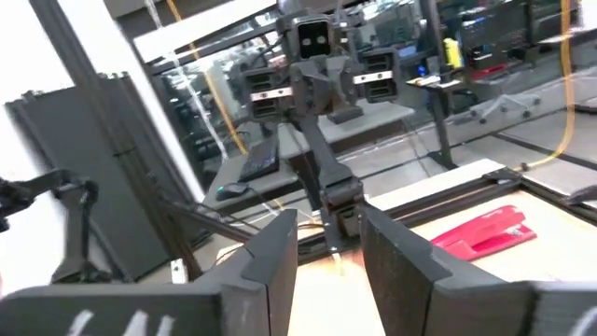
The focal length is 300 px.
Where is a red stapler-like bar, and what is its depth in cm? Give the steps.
Pixel: (492, 232)
Opposite edges: (475, 218), (490, 254)
Span in the image = √((490 - 475)² + (254 - 218)²) = 39 px
Physical span ≈ 6.1 cm
Depth = focal length × physical span / span in the image = 300 × 6.1 / 39 = 46.9 cm
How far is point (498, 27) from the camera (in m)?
1.995
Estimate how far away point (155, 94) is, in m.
3.382
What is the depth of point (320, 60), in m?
0.355
